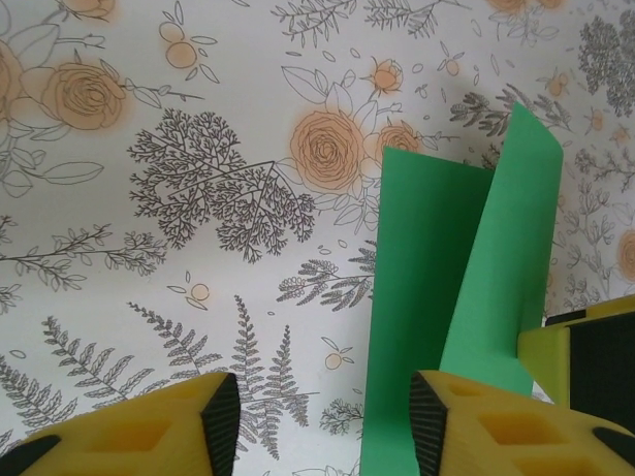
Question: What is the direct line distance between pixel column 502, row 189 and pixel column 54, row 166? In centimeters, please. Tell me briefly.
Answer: Looks like 19.1 centimeters.

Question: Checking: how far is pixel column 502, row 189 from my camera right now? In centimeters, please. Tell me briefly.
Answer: Estimated at 18.8 centimeters.

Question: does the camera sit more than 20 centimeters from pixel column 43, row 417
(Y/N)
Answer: N

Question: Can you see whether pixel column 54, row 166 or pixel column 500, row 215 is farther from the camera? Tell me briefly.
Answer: Pixel column 500, row 215 is deeper.

